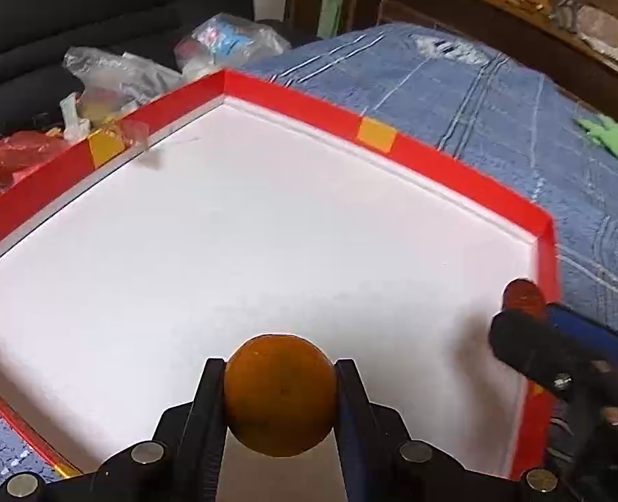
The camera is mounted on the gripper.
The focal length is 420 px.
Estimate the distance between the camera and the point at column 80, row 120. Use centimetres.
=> 69 cm
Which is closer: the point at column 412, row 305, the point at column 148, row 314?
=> the point at column 148, row 314
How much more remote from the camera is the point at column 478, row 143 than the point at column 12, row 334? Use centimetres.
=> 21 cm
